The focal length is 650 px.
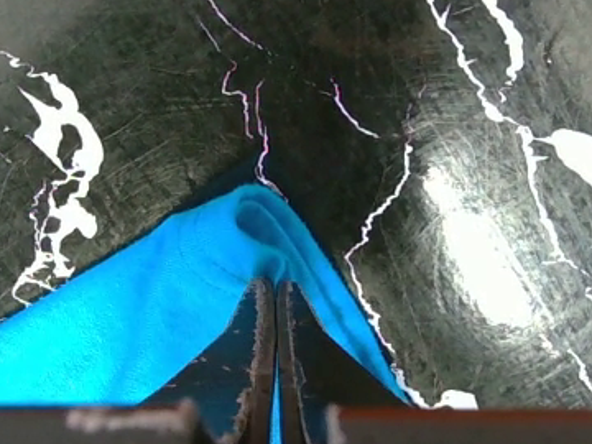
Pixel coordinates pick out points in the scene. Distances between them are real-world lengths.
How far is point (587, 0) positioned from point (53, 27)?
0.12 meters

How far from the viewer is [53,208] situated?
16.6cm

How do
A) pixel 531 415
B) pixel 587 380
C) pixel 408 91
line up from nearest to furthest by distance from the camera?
pixel 531 415 → pixel 408 91 → pixel 587 380

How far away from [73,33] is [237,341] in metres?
0.09

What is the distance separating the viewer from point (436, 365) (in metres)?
0.17

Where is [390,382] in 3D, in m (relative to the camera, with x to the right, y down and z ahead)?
(0.025, 0.043, 0.174)

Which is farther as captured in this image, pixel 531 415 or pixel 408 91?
pixel 408 91

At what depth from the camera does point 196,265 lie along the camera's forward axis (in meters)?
0.16

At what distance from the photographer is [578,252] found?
0.16m

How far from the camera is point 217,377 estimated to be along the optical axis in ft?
0.29

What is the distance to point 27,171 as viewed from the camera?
0.16 meters

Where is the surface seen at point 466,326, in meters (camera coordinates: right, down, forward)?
(0.044, 0.027, 0.167)

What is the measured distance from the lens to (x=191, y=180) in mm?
160

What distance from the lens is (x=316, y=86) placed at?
15.0 cm

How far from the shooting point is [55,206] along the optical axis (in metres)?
0.17

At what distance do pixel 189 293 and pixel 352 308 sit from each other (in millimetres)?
42

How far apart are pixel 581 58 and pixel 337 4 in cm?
5.5

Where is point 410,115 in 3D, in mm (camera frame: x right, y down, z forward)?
(27, -25, 151)

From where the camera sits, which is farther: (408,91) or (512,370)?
(512,370)

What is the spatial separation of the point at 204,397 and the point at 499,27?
0.346ft

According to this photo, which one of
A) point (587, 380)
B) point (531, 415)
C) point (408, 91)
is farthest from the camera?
point (587, 380)

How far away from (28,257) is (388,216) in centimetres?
9.6
